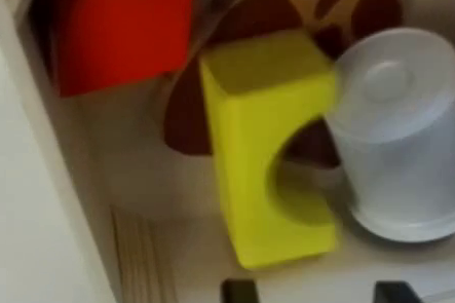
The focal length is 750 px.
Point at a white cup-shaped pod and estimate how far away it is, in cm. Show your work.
Pixel: (417, 141)
Opposite edges: (376, 33), (450, 235)
Apparent size = sqrt((450 - 376)^2 + (235 - 33)^2) = 215 px
Actual size: about 6.1 cm
Distance from the camera = focal length * actual size / apparent size = 750 * 6.1 / 215 = 21.3 cm
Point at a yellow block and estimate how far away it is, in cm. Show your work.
Pixel: (253, 161)
Opposite edges: (261, 36), (298, 260)
Apparent size = sqrt((298 - 261)^2 + (260 - 36)^2) = 227 px
Actual size: about 6.7 cm
Distance from the camera = focal length * actual size / apparent size = 750 * 6.7 / 227 = 22.1 cm
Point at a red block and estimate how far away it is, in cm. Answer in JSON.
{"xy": [125, 17], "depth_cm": 17.2}
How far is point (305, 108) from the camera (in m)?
0.20
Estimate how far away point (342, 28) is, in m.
0.21
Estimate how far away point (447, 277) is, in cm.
22.2
